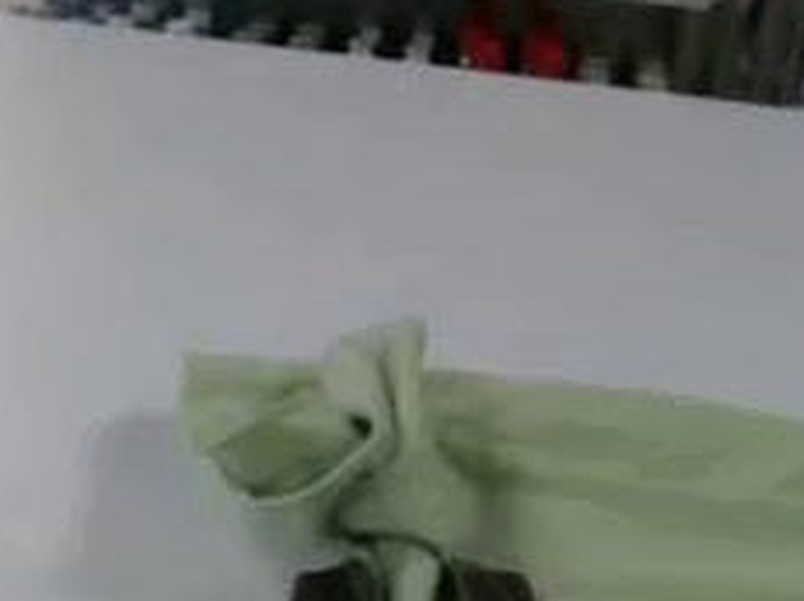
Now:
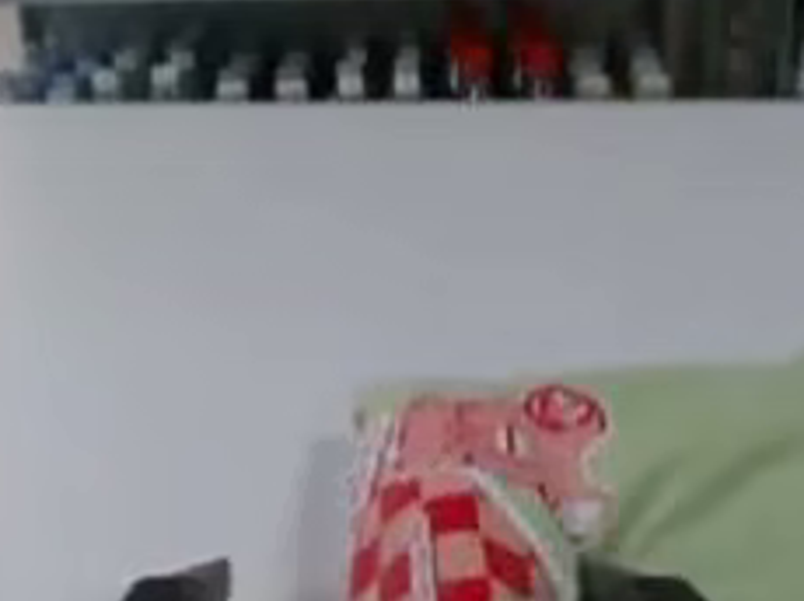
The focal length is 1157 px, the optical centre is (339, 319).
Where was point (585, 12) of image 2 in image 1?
[600, 21]
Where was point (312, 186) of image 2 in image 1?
[297, 124]
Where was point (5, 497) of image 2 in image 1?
out of view
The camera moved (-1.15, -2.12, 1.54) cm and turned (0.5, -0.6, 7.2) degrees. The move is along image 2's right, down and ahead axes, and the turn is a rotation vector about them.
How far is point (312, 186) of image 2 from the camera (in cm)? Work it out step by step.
Match in image 1: (297, 124)
Lens distortion: small
With the camera's turn undone = (297, 124) rotated by (-0.5, 0.6, -7.2) degrees = (286, 140)
Parallax in y = 140 - 186 = -46 px
Pixels from centre = 140 - 319 = -179 px
Depth = (focal length * move down - pixels from centre * move ahead) / parallax = (1157 * (-2.12) - (-179) * 1.54) / (-46) = (-2452.84 - (-275.66)) / (-46) = -2177.18 / (-46) = 47.3 cm
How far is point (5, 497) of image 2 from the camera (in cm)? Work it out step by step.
Match in image 1: out of view, so can't triangulate
Depth by eye ≈ 28.8 cm
